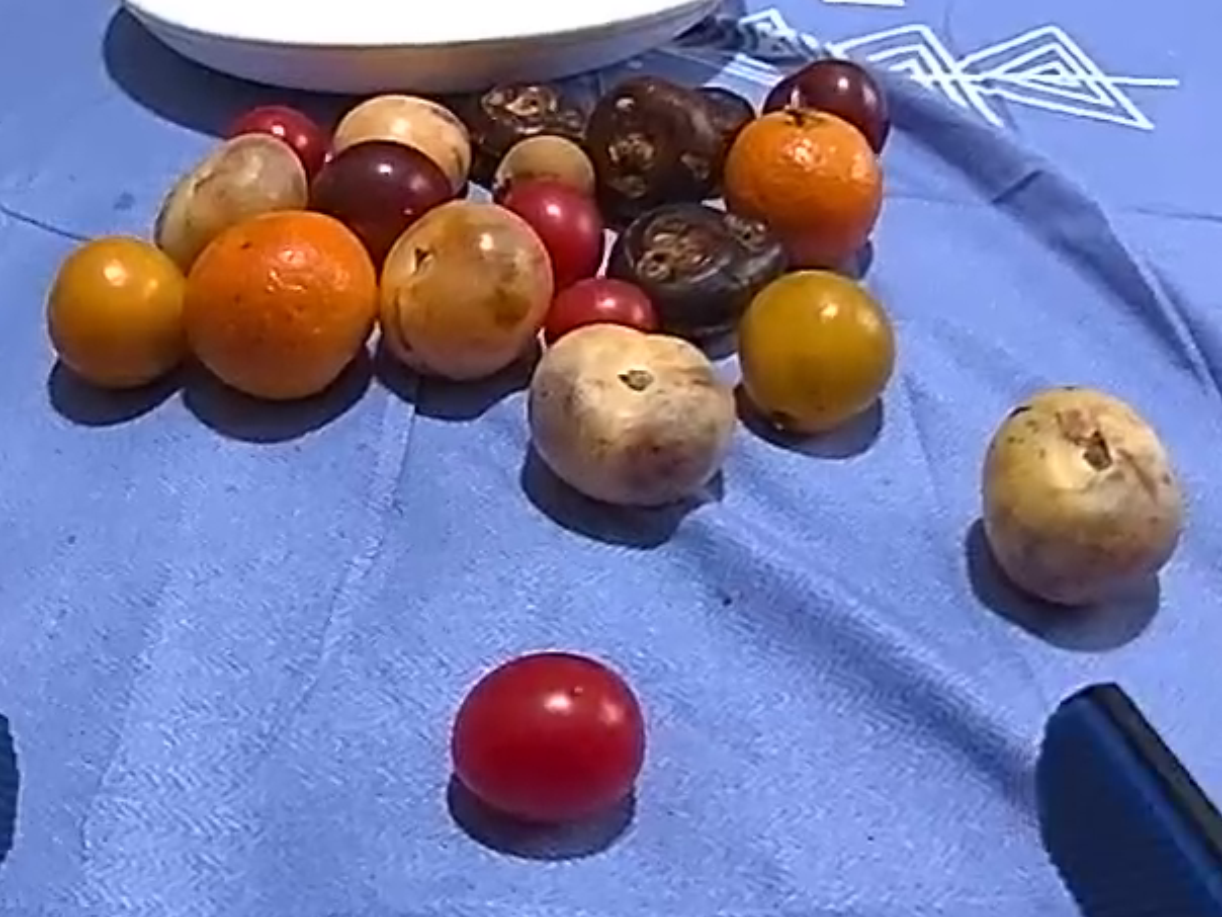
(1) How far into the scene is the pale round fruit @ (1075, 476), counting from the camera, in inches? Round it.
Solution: 9 inches
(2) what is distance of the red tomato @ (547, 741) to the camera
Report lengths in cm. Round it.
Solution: 20 centimetres
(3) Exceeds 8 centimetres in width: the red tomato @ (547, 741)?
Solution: No
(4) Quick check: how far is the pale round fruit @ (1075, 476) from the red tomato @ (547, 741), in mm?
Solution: 121 millimetres
